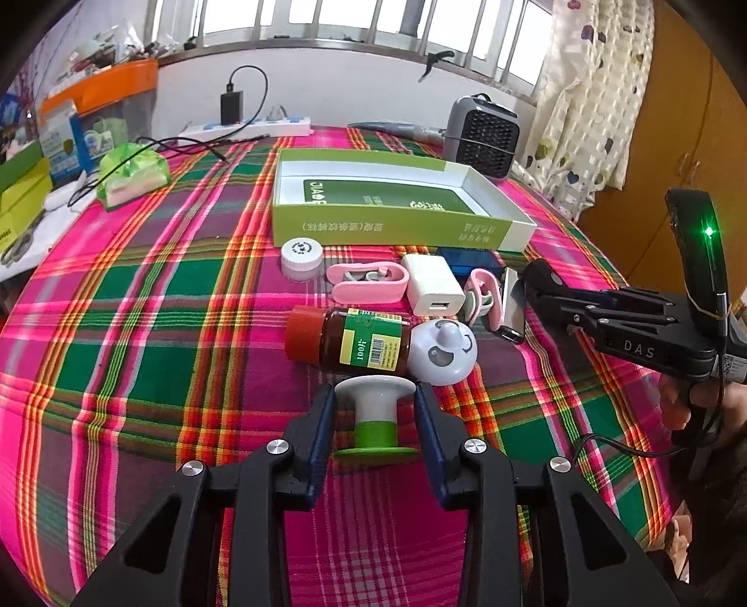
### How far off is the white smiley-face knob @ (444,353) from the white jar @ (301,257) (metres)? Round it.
0.10 m

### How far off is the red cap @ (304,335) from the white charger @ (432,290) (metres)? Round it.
0.08 m

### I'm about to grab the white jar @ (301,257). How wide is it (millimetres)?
27 mm

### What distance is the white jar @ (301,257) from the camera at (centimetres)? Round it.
17 cm

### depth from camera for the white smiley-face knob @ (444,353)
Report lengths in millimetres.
137 mm

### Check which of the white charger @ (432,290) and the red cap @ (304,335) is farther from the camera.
the white charger

